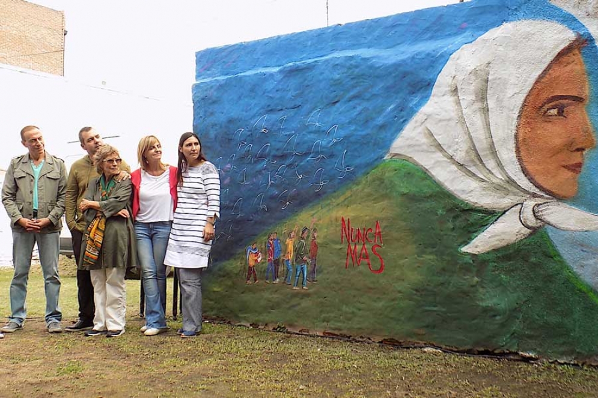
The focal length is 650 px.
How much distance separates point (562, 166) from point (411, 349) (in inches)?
70.9

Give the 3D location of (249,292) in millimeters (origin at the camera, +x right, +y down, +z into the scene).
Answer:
(-470, 894, 6176)

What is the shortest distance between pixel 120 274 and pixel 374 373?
262 cm

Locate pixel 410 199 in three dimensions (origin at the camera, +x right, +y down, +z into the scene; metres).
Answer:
(0.90, 0.00, 5.21)

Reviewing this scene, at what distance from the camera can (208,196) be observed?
19.1ft

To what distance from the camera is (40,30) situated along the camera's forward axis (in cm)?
2703

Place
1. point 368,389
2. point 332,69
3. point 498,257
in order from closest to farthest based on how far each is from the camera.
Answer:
point 368,389 < point 498,257 < point 332,69

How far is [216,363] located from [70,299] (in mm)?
4535

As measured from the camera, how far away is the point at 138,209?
5.97 m

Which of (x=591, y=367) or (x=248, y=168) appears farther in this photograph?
(x=248, y=168)

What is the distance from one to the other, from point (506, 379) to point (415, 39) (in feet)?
9.08

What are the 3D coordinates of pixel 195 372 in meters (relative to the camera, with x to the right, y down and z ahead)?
(-0.72, 1.21, 4.50)

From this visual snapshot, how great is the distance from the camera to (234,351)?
515 cm

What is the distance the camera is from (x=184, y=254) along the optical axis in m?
5.80

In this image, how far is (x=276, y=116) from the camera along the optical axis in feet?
19.7

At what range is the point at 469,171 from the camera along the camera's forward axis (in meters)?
4.95

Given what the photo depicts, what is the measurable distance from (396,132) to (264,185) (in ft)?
4.65

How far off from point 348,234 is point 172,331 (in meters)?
1.92

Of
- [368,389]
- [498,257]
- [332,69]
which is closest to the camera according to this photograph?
[368,389]

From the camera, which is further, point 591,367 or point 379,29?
point 379,29

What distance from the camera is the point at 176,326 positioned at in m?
6.29

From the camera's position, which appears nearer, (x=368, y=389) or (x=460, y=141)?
(x=368, y=389)

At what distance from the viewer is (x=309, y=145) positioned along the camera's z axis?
19.0 feet
